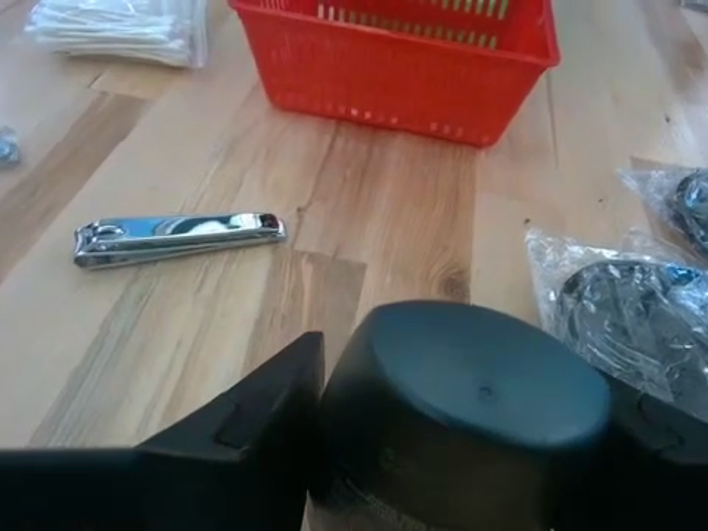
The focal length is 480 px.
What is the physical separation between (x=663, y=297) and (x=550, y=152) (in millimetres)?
124

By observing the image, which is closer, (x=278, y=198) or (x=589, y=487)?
(x=589, y=487)

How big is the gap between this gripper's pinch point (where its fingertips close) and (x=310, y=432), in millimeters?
36

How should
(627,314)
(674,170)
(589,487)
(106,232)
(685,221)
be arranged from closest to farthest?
1. (589,487)
2. (627,314)
3. (106,232)
4. (685,221)
5. (674,170)

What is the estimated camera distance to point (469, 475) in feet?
0.204

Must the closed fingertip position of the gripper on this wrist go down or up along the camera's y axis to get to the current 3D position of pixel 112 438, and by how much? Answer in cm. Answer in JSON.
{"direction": "down", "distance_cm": 3.3}

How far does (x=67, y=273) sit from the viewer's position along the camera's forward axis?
188mm

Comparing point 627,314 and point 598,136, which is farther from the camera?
point 598,136

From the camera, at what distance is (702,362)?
14.5cm

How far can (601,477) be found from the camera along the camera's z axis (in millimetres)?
66

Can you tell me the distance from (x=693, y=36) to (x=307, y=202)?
0.376 m

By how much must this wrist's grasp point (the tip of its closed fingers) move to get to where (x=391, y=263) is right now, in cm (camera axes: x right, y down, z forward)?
(0.0, -2.1, 9.2)

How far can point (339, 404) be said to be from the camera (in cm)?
7.6

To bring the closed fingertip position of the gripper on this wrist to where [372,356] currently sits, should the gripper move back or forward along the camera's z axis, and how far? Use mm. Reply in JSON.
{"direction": "back", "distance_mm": 37}

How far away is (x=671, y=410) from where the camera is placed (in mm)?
66

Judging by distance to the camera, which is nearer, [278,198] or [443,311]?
[443,311]

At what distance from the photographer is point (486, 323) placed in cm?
8.2

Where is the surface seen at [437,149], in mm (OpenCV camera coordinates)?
(45, -62, 253)

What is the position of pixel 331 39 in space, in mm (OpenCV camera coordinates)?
(-10, -102, 217)

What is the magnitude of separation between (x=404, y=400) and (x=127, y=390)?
0.127 meters

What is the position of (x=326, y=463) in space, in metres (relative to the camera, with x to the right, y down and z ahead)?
(-0.004, 0.033, 0.079)

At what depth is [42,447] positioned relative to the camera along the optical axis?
14.7cm

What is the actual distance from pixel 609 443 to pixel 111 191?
8.59 inches

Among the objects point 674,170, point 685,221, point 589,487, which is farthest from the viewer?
point 674,170

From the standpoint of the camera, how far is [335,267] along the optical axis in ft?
0.649

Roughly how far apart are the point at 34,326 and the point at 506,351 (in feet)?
0.550

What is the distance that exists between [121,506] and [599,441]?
0.060 meters
